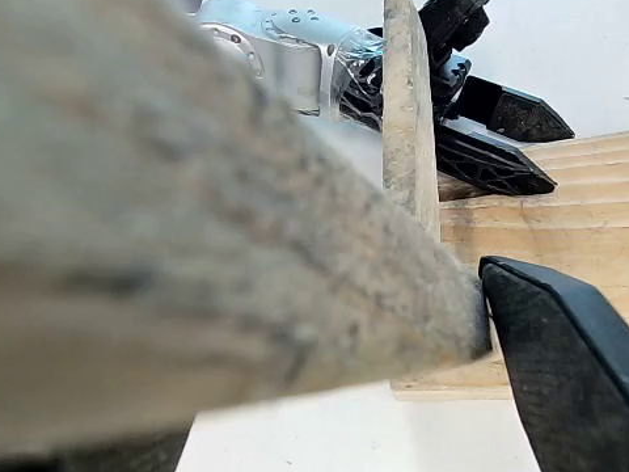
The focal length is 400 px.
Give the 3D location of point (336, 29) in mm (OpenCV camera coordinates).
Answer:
(14, -126, 250)

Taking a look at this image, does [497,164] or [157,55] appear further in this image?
[497,164]

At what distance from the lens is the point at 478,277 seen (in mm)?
98

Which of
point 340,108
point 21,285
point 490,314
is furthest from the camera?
point 340,108

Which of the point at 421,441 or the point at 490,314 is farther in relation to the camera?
the point at 421,441

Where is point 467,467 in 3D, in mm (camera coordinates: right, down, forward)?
(75, 114, 185)

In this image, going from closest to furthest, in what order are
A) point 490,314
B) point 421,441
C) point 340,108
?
point 490,314 → point 421,441 → point 340,108

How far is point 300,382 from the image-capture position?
60 mm

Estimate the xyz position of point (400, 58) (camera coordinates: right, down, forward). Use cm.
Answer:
(2.8, -5.7, 13.1)

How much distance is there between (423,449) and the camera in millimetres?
196

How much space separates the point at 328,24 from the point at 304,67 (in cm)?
2.9

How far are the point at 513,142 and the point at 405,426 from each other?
0.633ft

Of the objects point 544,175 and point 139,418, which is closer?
point 139,418

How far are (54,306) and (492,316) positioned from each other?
0.272ft

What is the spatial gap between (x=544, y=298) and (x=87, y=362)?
7.0 cm

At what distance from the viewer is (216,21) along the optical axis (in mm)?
265

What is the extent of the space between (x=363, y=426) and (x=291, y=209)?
19.1 cm

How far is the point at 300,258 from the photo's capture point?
58 millimetres

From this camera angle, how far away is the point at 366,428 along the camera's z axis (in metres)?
0.211

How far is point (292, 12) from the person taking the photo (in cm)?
26.1

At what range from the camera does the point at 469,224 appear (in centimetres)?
23.6

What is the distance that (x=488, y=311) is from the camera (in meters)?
0.093
